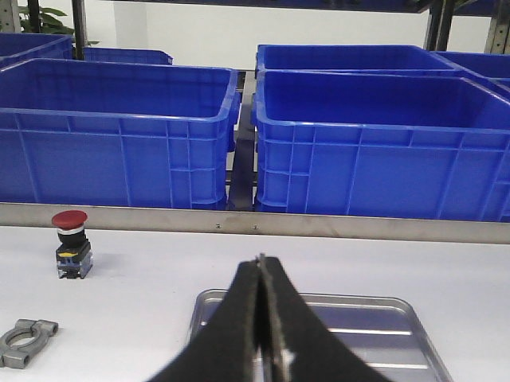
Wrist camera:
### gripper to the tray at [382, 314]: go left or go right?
Right!

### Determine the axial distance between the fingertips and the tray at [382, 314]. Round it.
About 10 in along the axis.

